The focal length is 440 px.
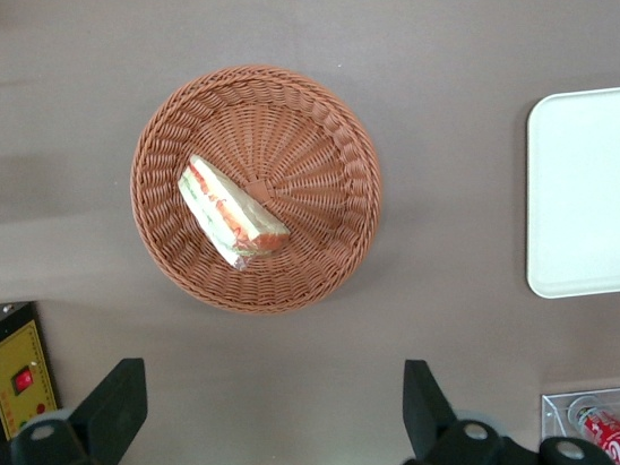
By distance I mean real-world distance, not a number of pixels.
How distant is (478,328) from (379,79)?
1.189 feet

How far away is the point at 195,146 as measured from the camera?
540mm

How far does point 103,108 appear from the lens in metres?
0.540

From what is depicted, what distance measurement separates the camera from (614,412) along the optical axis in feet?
2.077

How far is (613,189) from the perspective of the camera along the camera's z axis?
562 millimetres

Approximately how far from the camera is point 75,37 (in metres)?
0.520

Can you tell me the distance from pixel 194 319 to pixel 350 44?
41.4 cm

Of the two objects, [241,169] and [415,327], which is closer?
[241,169]

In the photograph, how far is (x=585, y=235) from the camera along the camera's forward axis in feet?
1.896

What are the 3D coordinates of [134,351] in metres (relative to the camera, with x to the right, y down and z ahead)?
(-0.249, 0.168, 0.621)

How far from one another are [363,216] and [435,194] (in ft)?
0.360

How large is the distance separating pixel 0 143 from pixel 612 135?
0.772 m

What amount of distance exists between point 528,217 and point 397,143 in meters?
0.200

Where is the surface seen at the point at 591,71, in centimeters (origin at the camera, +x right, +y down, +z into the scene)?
(34.3, -19.6, 52.8)

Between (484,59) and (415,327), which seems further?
(415,327)

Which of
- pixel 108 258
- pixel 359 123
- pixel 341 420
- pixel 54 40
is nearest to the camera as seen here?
pixel 359 123

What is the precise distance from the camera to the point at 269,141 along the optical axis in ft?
1.758

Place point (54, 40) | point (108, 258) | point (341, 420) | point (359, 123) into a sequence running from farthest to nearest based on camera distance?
point (341, 420)
point (108, 258)
point (54, 40)
point (359, 123)

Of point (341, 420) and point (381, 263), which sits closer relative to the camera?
point (381, 263)

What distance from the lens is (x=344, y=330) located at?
0.613 m

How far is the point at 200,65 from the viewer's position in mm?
528

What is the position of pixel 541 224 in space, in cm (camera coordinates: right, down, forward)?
(30.4, -1.1, 57.4)

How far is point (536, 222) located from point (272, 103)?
0.374 metres
